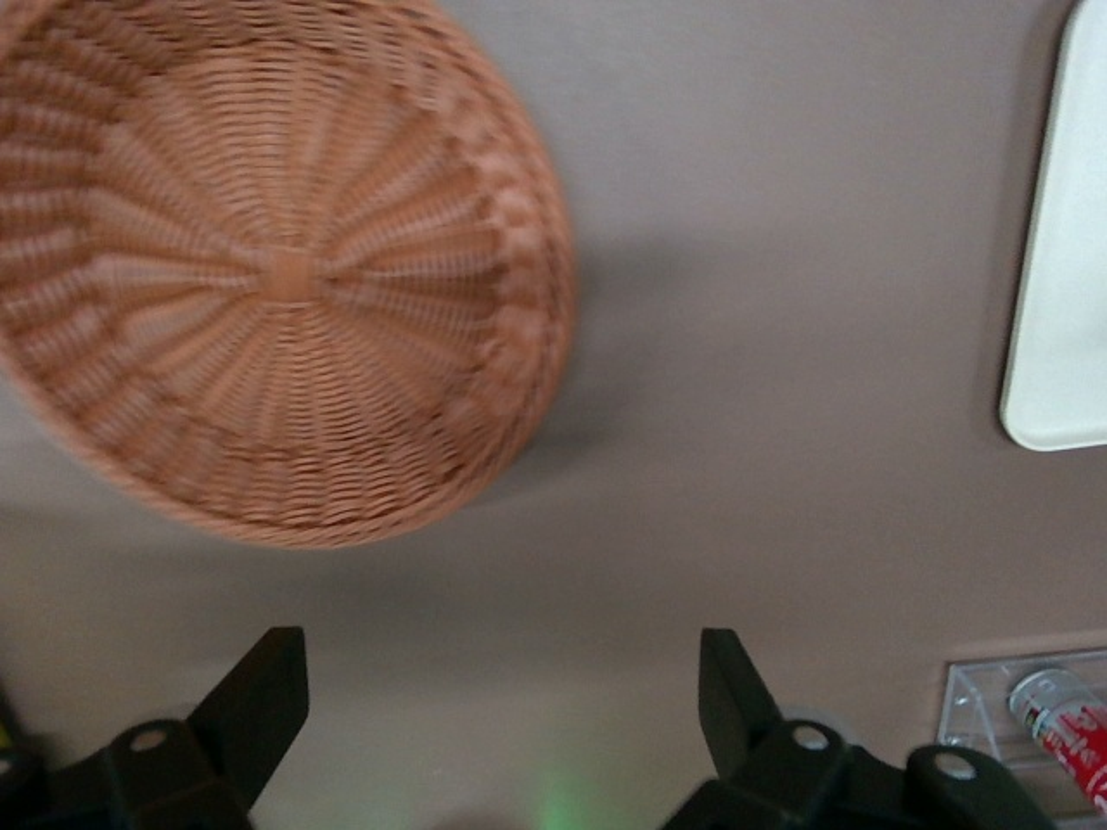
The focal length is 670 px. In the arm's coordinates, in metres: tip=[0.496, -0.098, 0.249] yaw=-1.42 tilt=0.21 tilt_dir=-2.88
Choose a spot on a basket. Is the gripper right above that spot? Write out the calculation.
Basket: at (279, 279)
Spot straight below the gripper: (522, 383)
Error right in the picture ≈ -0.130 m
Error up in the picture ≈ 0.050 m
Picture right, in the arm's axes = (cos(yaw), sin(yaw)) = (cos(-1.42), sin(-1.42)) = (0.150, -0.989)
Picture up, in the arm's axes = (-sin(yaw), cos(yaw)) = (0.989, 0.150)
Move = error right × picture right + error up × picture up = -0.130 × (0.150, -0.989) + 0.050 × (0.989, 0.150) = (0.030, 0.136) m
New position = tip + move = (0.496, -0.098) + (0.030, 0.136) = (0.526, 0.038) m
Length of the move = √(0.030² + 0.136²) = 0.139 m
Lined up (within 0.02 m)? 0.139 ≥ 0.02, so no
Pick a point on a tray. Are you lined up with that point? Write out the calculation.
Tray: at (1064, 260)
Spot straight below the gripper: (522, 383)
Error right in the picture ≈ 0.308 m
Error up in the picture ≈ 0.054 m
Picture right, in the arm's axes = (cos(yaw), sin(yaw)) = (cos(-1.42), sin(-1.42)) = (0.150, -0.989)
Picture up, in the arm's axes = (-sin(yaw), cos(yaw)) = (0.989, 0.150)
Move = error right × picture right + error up × picture up = 0.308 × (0.150, -0.989) + 0.054 × (0.989, 0.150) = (0.100, -0.297) m
New position = tip + move = (0.496, -0.098) + (0.100, -0.297) = (0.596, -0.395) m
Length of the move = √(0.100² + (-0.297)²) = 0.313 m
Lined up (within 0.02 m)? 0.313 ≥ 0.02, so no
